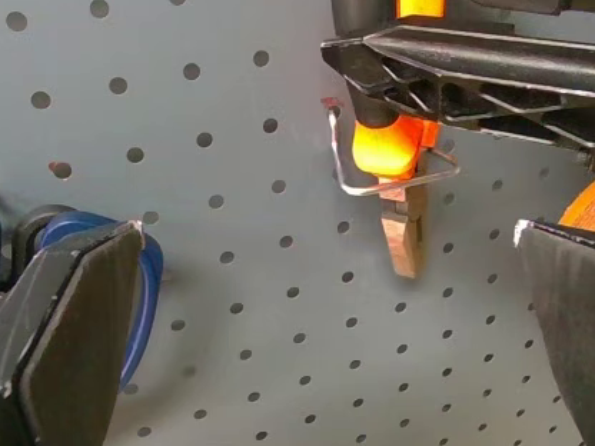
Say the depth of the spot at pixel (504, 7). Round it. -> Looks like 18cm.
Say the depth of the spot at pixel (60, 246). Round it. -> Looks like 8cm.
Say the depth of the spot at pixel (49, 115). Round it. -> Looks like 18cm.
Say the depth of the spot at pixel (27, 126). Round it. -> Looks like 17cm.
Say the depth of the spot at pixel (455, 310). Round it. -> Looks like 28cm.
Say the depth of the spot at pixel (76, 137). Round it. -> Looks like 18cm.
